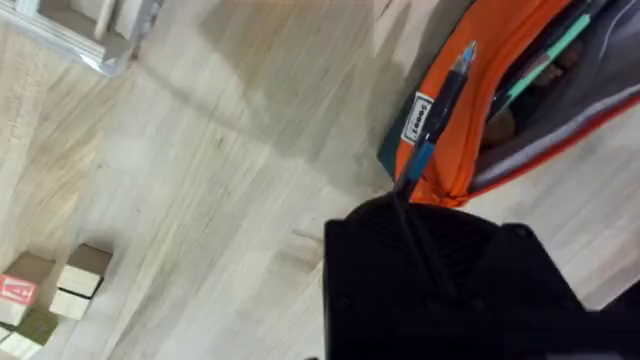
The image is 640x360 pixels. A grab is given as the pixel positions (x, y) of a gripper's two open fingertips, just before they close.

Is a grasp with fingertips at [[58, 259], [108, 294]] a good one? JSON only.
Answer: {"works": true}

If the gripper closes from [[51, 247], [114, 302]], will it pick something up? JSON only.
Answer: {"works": true}

